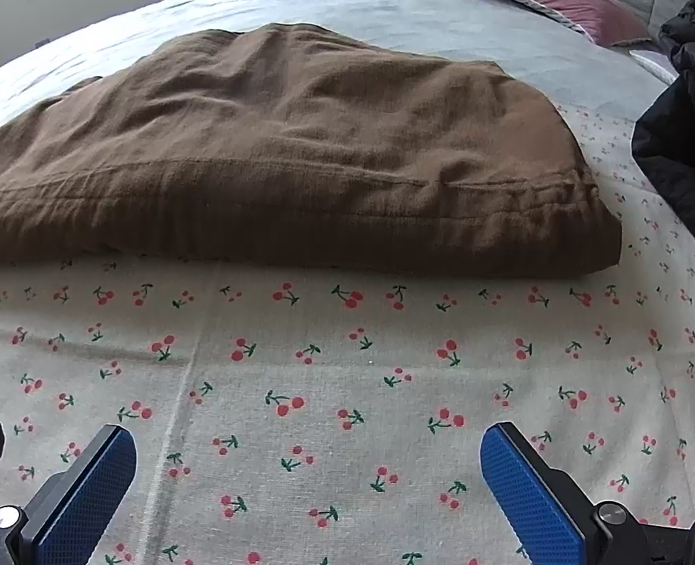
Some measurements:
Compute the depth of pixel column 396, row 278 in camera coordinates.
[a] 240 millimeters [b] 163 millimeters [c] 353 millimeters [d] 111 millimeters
[a] 240 millimeters
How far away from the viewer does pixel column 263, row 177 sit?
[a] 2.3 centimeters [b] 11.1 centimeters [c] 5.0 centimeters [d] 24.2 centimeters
[d] 24.2 centimeters
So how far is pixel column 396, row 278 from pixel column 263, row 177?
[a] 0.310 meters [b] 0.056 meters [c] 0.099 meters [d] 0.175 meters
[c] 0.099 meters
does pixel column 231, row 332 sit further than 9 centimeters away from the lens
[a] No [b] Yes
[b] Yes
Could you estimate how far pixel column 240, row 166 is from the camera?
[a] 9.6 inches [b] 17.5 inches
[a] 9.6 inches
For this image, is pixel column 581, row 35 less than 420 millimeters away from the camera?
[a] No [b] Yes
[a] No
